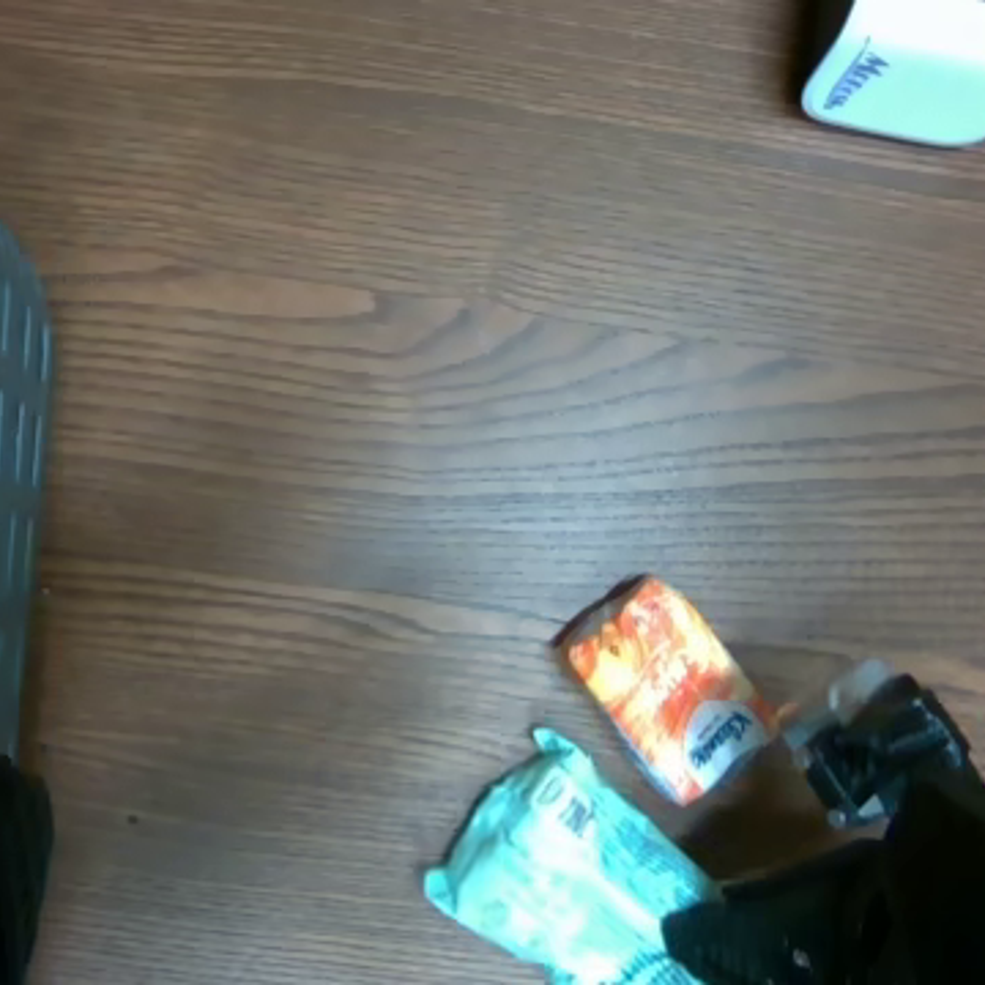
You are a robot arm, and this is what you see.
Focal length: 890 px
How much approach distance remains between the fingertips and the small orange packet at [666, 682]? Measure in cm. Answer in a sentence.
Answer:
The fingertips would draw even with the small orange packet at [666, 682] after a forward move of 20.2cm.
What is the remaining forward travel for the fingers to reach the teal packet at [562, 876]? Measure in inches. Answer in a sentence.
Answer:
Measured along the approach axis, the fingertips are short of the teal packet at [562, 876] by 6.5in.
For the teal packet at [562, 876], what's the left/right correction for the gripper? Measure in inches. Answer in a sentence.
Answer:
The side-to-side move that centers the gripper on the teal packet at [562, 876] is 1.5in to the right.
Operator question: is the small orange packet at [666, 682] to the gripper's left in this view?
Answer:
No.
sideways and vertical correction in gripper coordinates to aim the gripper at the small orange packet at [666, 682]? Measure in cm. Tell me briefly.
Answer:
Shift 7.9cm to the right and 14.1cm down.
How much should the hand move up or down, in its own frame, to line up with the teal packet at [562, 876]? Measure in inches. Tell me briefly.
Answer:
It's 8.0in down.
